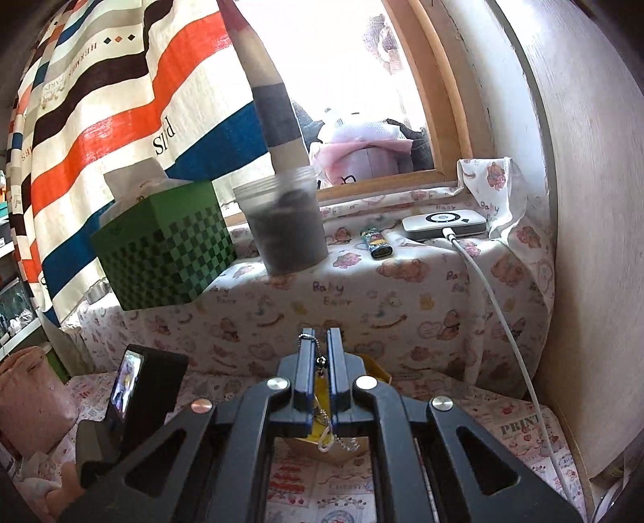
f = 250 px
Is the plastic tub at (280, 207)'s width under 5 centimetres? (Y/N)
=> N
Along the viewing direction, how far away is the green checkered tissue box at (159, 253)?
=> I'd say 23.4 centimetres.
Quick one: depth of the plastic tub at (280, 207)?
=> Looks like 23.6 centimetres.
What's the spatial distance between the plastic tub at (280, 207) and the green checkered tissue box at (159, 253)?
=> roughly 14.6 centimetres
